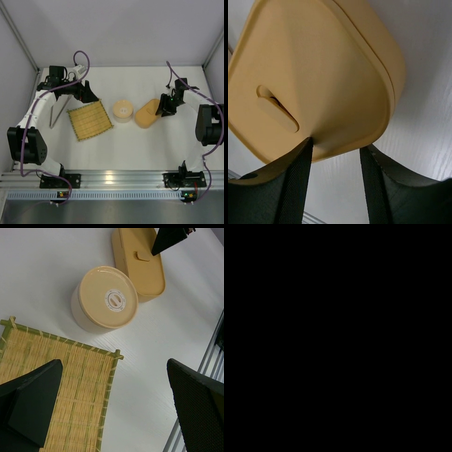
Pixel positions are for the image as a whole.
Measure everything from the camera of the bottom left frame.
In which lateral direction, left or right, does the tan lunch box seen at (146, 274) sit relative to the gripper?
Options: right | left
right
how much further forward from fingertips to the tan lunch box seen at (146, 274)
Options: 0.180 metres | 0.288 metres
0.288 metres
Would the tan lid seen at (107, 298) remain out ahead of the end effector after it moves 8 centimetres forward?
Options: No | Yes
Yes
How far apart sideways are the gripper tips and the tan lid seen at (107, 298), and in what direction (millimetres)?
left by 11 millimetres
